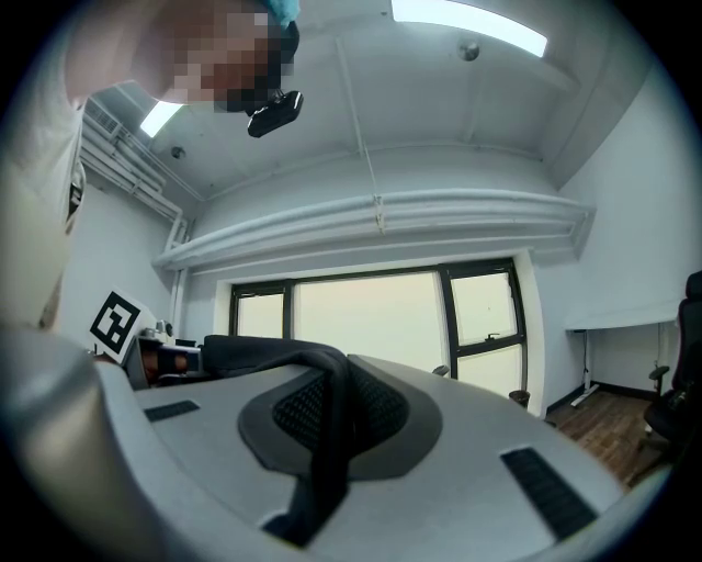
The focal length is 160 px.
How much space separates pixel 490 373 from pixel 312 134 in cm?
323.1

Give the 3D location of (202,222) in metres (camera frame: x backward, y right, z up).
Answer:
(-1.929, -2.224, 0.823)

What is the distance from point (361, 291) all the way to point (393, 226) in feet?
2.51

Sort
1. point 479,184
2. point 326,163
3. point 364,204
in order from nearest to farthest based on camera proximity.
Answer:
point 364,204 < point 479,184 < point 326,163

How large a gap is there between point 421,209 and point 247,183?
2253 mm

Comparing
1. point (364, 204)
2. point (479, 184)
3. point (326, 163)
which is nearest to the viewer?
point (364, 204)

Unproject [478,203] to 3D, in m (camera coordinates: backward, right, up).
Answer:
(-0.951, 0.909, 0.523)

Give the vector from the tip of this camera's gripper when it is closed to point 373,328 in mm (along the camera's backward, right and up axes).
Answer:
(-1517, 236, -468)

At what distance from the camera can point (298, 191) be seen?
5.490ft

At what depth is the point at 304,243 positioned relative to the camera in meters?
1.60

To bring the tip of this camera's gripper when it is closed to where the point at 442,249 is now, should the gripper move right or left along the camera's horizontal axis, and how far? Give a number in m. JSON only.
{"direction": "right", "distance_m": 0.840}

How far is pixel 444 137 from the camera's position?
1.51 meters

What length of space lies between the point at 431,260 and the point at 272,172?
7.179ft

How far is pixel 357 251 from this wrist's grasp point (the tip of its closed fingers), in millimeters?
1443

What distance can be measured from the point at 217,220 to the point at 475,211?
2908 mm

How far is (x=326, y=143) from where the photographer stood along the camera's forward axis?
5.422 ft

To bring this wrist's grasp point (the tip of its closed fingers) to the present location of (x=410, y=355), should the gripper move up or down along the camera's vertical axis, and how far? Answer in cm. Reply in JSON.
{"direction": "down", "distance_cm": 71.4}

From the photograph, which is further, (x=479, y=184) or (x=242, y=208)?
(x=242, y=208)

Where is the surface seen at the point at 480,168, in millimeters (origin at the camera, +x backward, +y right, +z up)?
(-1378, 1461, 1220)

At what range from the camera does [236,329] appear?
1.86 meters

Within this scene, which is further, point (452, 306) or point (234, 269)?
point (234, 269)

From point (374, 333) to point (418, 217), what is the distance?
113.8 cm

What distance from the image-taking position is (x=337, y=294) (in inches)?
70.28

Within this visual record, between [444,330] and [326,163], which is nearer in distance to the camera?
[444,330]

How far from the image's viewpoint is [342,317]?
170.7 cm

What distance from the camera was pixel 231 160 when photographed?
5.444 feet

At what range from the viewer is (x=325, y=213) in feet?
3.48
